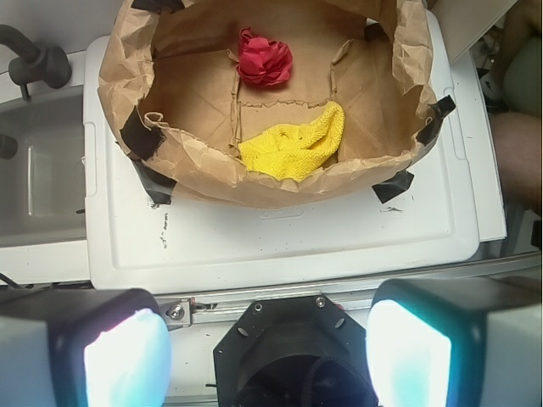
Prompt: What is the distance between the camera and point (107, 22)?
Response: 29 cm

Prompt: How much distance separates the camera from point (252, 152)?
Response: 28 cm

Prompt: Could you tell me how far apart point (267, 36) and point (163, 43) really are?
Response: 11 cm

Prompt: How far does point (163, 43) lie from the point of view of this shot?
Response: 28 cm

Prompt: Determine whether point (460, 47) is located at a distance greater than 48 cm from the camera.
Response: no

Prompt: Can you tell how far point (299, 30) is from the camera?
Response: 29 cm

